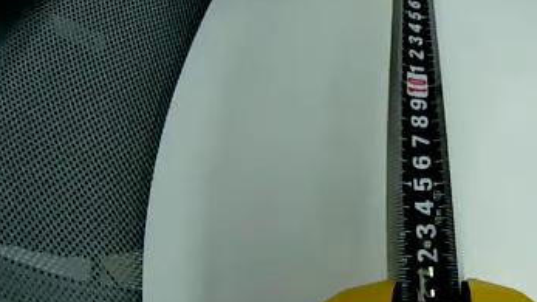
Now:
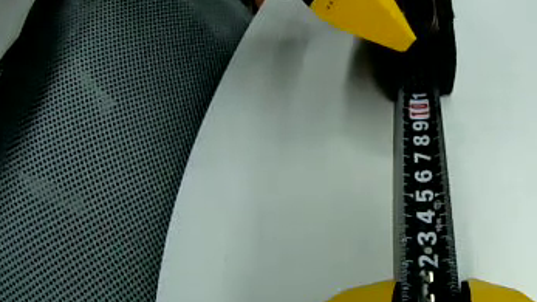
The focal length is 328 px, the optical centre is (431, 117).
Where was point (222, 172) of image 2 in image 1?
[244, 8]
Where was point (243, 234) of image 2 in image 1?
[263, 47]
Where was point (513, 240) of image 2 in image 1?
[483, 44]
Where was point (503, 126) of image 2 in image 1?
out of view
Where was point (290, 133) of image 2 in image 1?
out of view
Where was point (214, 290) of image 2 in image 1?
[229, 95]
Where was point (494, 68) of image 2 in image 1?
out of view
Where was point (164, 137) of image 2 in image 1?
out of view
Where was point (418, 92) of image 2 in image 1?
out of view
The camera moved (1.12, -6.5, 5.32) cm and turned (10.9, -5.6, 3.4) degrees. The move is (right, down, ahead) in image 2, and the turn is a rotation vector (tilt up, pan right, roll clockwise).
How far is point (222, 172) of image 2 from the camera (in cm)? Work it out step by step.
Match in image 1: (244, 8)
Lens distortion: too large to triangulate
Depth by eye ≈ 17.2 cm
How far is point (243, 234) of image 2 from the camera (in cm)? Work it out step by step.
Match in image 1: (263, 47)
Lens distortion: too large to triangulate
Depth by eye ≈ 14.8 cm
